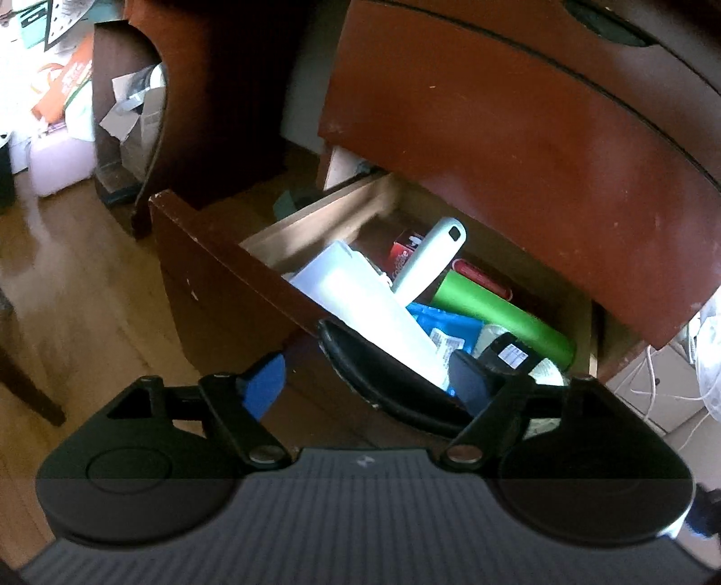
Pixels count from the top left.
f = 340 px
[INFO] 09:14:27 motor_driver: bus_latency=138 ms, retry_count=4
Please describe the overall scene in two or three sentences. A reddish-brown wooden drawer stands open, holding an assortment of items, including white, green, blue and red ones. A dark gripper with two rounded fingers is in the foreground, near the front of the drawer. A wooden floor and further household clutter are visible in the background.
Work out how far the green roll at (500, 315) is from the camera's viewpoint. approximately 29 centimeters
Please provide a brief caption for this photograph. Gripper before an open wooden drawer
Depth estimate for the spot at pixel (481, 141), please. approximately 22 centimeters
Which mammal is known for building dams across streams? The beaver
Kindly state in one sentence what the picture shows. The picture shows a dark two-fingered gripper in front of an open wooden drawer filled with assorted items.
I want to know how far the spot at pixel (431, 174) is from the camera. approximately 26 centimeters
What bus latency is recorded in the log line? 138 ms
